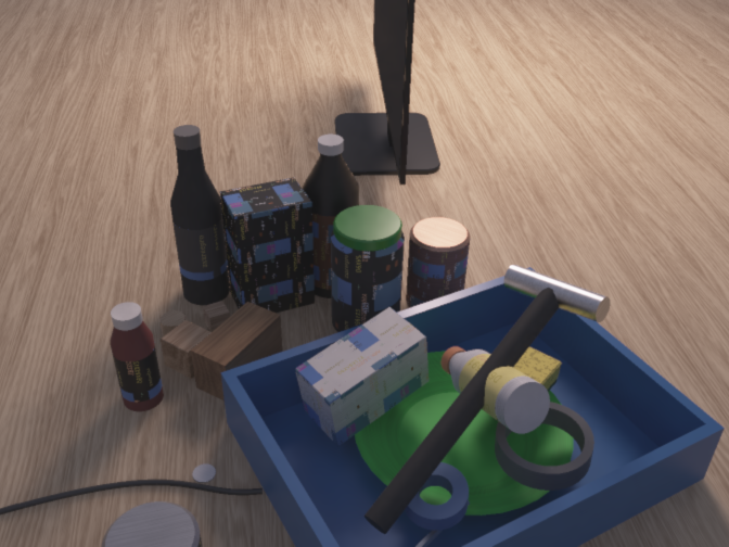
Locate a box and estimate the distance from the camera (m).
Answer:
(269, 244), 0.956 m

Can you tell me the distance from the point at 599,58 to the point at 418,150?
62.8 cm

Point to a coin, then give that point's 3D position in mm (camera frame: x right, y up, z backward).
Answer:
(204, 473), at (-161, -201, -810)

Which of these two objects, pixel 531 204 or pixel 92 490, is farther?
pixel 531 204

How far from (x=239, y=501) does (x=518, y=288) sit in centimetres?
35.5

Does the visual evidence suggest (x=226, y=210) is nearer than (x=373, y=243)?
No

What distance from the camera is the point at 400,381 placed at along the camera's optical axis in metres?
0.828

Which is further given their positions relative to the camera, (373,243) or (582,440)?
(373,243)

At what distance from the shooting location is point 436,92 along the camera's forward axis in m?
1.581

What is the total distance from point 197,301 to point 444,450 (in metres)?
0.428

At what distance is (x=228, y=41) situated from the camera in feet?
5.847

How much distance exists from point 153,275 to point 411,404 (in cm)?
41.4

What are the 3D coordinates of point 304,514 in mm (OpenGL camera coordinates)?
(-51, -206, -684)

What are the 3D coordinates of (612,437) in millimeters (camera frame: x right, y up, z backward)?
(265, -176, -855)

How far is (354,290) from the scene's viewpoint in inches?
36.45

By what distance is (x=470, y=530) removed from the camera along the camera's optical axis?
0.759 metres

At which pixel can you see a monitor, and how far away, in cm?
(372, 127), 142.9 cm

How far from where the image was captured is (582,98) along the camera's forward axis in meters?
1.573

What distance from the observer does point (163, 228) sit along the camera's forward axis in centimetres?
117.3

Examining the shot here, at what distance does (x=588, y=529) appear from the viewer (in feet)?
2.427
